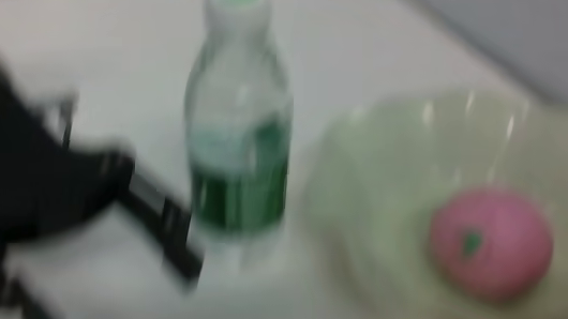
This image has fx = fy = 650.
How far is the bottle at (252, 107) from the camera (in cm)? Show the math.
Actual size: about 5.8 cm
Endpoints: (184, 107), (293, 107)
Size in the image = 293 - 184 = 109 px
Distance = focal length * actual size / size in the image = 650 * 5.8 / 109 = 34.6 cm
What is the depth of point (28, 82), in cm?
56.6
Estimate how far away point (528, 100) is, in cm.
54.5
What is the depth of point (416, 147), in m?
0.448
